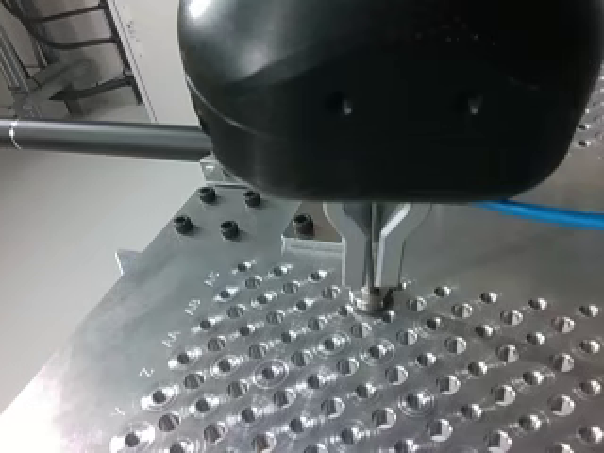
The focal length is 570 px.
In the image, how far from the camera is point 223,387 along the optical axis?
0.233 m

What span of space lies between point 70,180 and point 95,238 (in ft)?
1.247

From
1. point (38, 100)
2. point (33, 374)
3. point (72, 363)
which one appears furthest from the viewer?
point (38, 100)

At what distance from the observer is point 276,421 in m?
0.216

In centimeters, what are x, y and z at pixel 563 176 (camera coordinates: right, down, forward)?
(14.4, -2.8, 31.1)

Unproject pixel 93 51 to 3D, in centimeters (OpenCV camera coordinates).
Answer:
(-78.0, -65.4, 222.6)

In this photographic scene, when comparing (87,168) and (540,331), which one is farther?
(87,168)

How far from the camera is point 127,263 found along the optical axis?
1.099 ft

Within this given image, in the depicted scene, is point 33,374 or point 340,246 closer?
point 340,246

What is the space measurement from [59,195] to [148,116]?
18.20 inches

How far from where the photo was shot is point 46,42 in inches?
84.06

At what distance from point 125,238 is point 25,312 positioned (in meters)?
0.310

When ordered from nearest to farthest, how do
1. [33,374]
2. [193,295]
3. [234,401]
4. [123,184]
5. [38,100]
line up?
1. [234,401]
2. [193,295]
3. [33,374]
4. [123,184]
5. [38,100]

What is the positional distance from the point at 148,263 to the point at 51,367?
0.071 meters

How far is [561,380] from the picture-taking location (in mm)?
210

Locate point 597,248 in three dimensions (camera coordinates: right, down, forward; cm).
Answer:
(13.8, 1.0, 26.2)

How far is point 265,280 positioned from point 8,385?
1.209 m

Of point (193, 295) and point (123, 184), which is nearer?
point (193, 295)

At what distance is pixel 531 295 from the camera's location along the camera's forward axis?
24.5 centimetres

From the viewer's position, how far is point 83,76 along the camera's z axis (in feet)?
7.423

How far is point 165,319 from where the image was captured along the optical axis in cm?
27.1

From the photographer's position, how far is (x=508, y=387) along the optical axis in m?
0.211

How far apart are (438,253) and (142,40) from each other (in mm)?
1703
